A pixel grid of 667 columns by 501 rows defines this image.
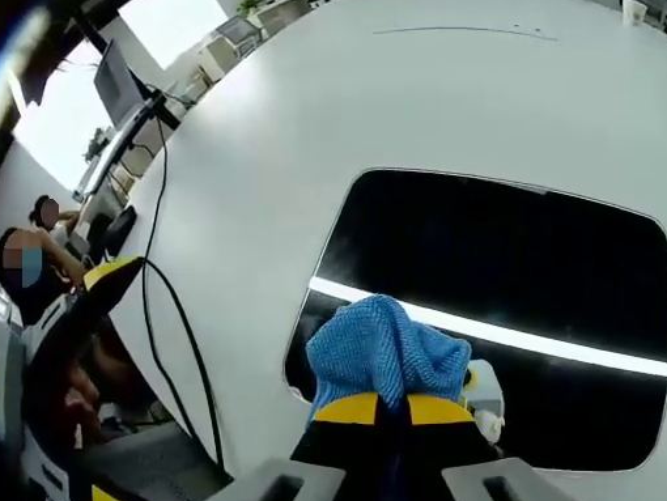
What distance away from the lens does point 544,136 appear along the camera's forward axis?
5.92 inches

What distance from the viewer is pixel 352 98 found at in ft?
0.859

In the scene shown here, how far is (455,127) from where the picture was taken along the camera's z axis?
0.613 feet

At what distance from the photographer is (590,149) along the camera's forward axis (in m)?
0.128

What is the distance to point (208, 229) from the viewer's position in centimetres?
25.6

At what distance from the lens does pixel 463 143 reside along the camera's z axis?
176 millimetres

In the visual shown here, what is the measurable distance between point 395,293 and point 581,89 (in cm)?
28.6

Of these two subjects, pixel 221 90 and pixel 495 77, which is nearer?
pixel 495 77

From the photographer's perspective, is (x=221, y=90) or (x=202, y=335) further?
(x=221, y=90)

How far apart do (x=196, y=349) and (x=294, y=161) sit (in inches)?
7.20

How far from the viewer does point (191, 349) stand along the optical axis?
0.648ft

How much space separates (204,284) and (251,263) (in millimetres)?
56

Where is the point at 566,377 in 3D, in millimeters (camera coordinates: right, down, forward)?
(109, 60, 85)

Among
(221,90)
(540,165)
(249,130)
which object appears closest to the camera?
(540,165)

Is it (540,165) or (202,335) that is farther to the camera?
(202,335)

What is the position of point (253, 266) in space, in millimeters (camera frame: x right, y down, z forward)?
(-62, 11, 204)

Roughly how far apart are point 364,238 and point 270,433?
0.137 metres

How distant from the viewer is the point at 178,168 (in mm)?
388

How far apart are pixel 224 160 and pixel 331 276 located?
23.9cm

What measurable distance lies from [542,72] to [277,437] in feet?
1.325

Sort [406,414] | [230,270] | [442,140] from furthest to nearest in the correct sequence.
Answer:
[230,270] > [442,140] > [406,414]

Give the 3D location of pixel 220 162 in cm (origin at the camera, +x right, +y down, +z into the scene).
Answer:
(-14.5, -11.1, 31.5)

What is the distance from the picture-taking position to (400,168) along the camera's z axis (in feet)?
0.602
